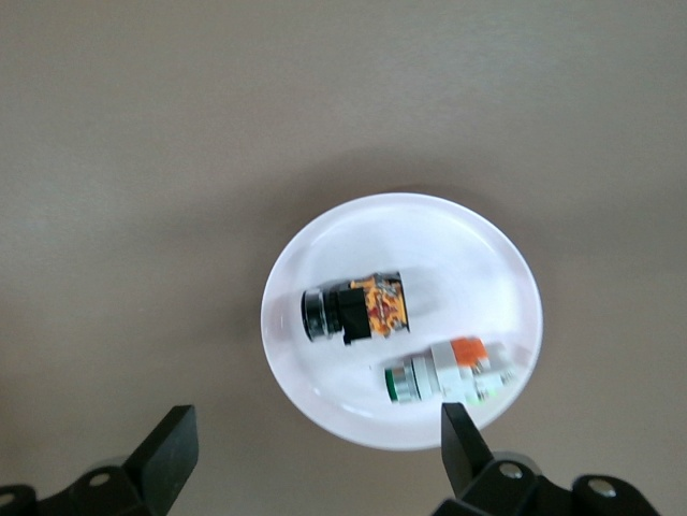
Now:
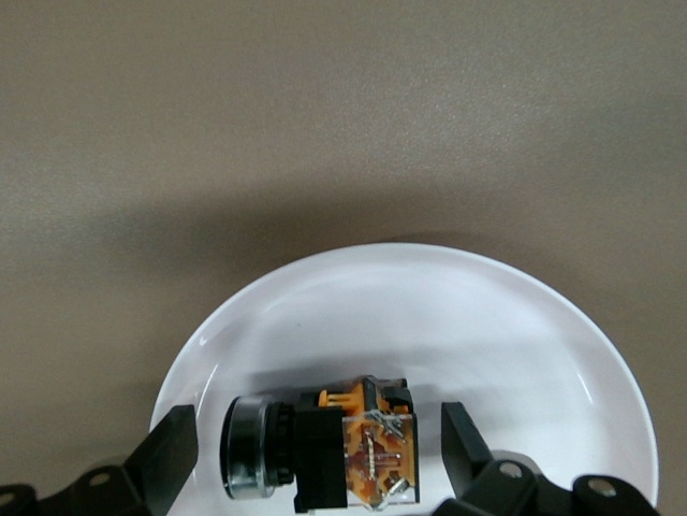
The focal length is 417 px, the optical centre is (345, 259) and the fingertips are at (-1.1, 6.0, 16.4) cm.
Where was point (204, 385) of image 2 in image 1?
[286, 288]
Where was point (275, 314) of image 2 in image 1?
[320, 243]
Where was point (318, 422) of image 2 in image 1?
[351, 295]
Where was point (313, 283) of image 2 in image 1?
[342, 222]
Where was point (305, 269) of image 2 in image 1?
[335, 214]
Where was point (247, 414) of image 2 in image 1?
[313, 297]
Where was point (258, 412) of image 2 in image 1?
[318, 296]
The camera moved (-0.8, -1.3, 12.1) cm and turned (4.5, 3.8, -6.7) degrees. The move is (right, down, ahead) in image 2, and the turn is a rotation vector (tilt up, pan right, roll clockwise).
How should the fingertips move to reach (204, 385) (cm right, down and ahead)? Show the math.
Match in image 1: (286, 288)
Lens distortion: small
Without the rotation = (286, 288) rotated by (-4.5, -3.8, 6.7) degrees = (252, 313)
Disparity in y = 313 − 385 = -72 px
Pixels from centre = 313 − 259 = 54 px
Depth = (focal length × move down − pixels from centre × move ahead) / disparity = (417 × (-1.3) − 54 × 12.1) / (-72) = (-542.1 − 653.4) / (-72) = -1195.5 / (-72) = 16.6 cm
Right of the camera = (x − centre x) × depth / focal length = (204 − 345) × 16.6 / 417 = -5.6 cm
Down from the camera = (y − centre y) × depth / focal length = (385 − 259) × 16.6 / 417 = 5.0 cm
From the fingertips = (right, down, depth) − fingertips = (-5.6, 5.0, 16.6) − (-1.1, 6.0, 16.4) = (-4.5, -1.0, 0.2) cm
Is that point where the fingertips would close? maybe
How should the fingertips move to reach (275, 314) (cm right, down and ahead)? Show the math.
Match in image 1: (320, 243)
Lens distortion: small
Without the rotation = (320, 243) rotated by (-4.5, -3.8, 6.7) degrees = (292, 271)
Disparity in y = 271 − 314 = -43 px
Pixels from centre = 271 − 259 = 12 px
Depth = (focal length × move down − pixels from centre × move ahead) / disparity = (417 × (-1.3) − 12 × 12.1) / (-43) = (-542.1 − 145.2) / (-43) = -687.3 / (-43) = 16.0 cm
Right of the camera = (x − centre x) × depth / focal length = (275 − 345) × 16.0 / 417 = -2.7 cm
Down from the camera = (y − centre y) × depth / focal length = (314 − 259) × 16.0 / 417 = 2.1 cm
From the fingertips = (right, down, depth) − fingertips = (-2.7, 2.1, 16.0) − (-1.1, 6.0, 16.4) = (-1.6, -3.9, -0.4) cm
Is that point where the fingertips would close? no
